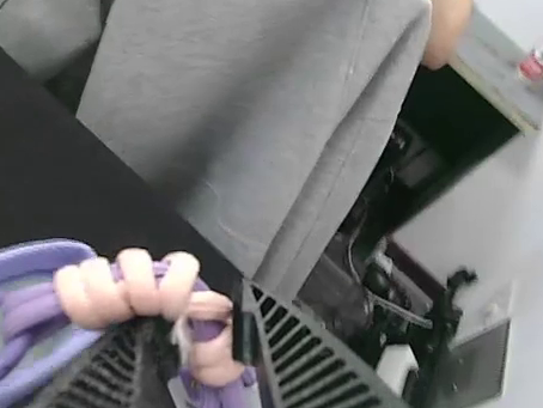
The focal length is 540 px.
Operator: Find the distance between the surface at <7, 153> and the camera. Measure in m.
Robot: 0.425 m, roughly.
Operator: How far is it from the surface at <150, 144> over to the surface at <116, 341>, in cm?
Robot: ~48.0 cm
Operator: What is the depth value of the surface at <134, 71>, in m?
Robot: 0.525 m, roughly.
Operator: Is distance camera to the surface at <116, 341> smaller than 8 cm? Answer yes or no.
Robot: No
